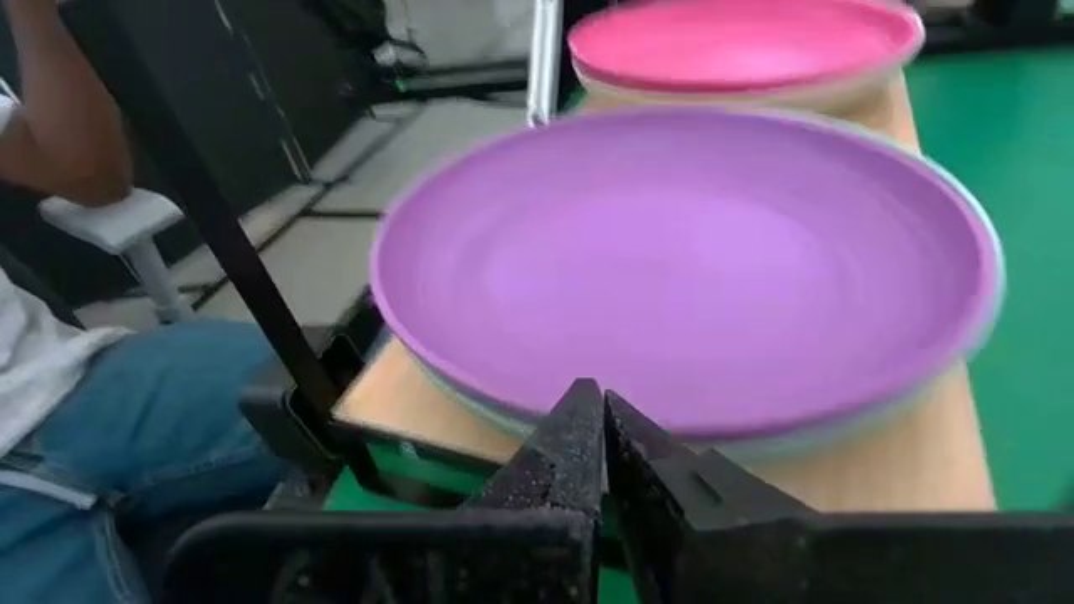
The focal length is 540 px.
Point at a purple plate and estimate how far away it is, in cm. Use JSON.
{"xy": [717, 259], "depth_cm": 20.0}
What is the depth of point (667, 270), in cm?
19.9
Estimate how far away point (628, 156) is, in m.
0.239
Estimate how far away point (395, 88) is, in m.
0.591
